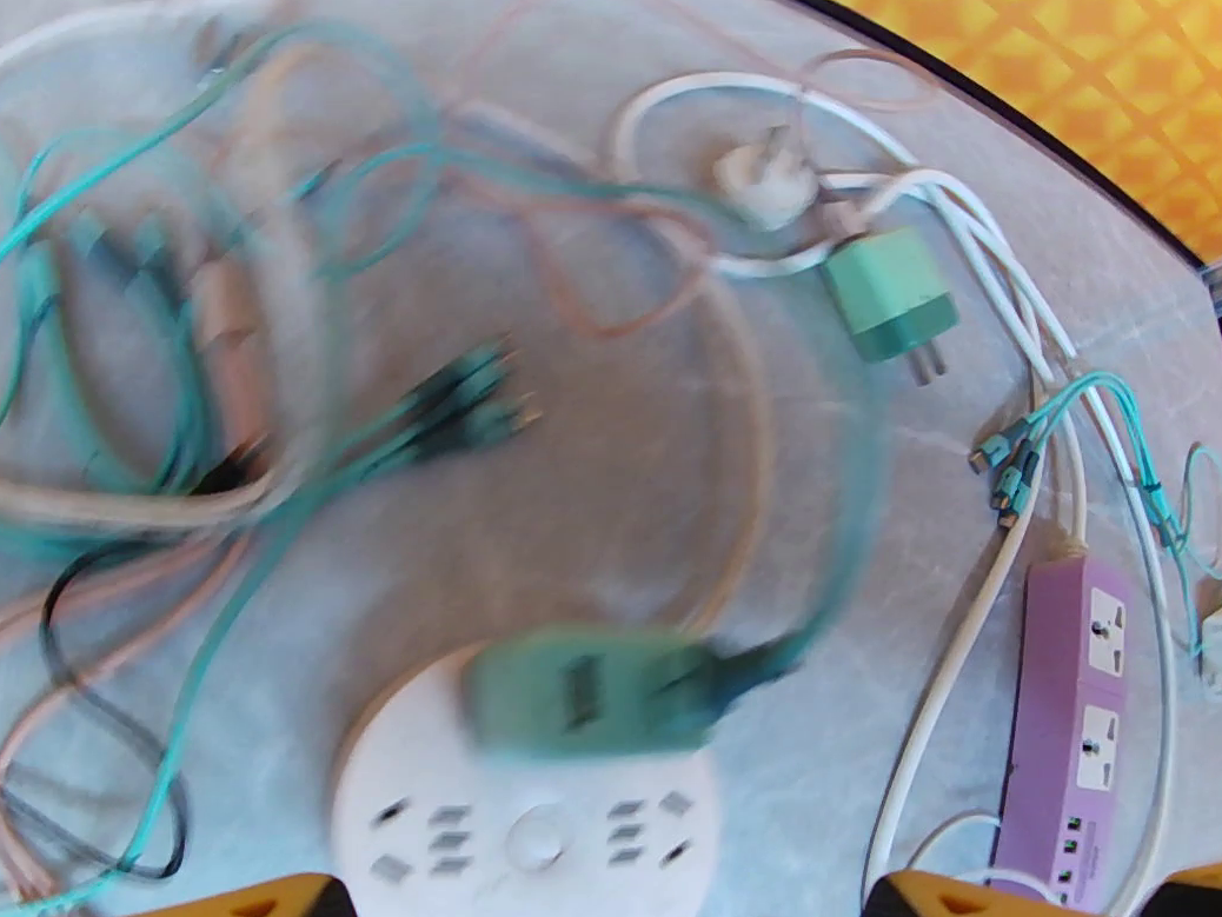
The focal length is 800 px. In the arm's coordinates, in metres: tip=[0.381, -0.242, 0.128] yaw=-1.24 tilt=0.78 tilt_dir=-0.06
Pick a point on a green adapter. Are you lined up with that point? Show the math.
Green adapter: at (894, 299)
Where the gripper would land if lowered straight down: (407, 795)
Error right in the image ≈ 0.167 m
Error up in the image ≈ 0.162 m
Image right, in the arm's axes = (cos(yaw), sin(yaw)) = (cos(-1.24), sin(-1.24)) = (0.325, -0.946)
Image up, in the arm's axes = (-sin(yaw), cos(yaw)) = (0.946, 0.325)
Move = error right · image right + error up · image up = 0.167 · (0.325, -0.946) + 0.162 · (0.946, 0.325) = (0.208, -0.105) m
Target = tip + move = (0.381, -0.242) + (0.208, -0.105) = (0.589, -0.347) m
Length of the move = √(0.208² + (-0.105)²) = 0.233 m
Lined up (within 0.02 m)? 0.233 ≥ 0.02, so no
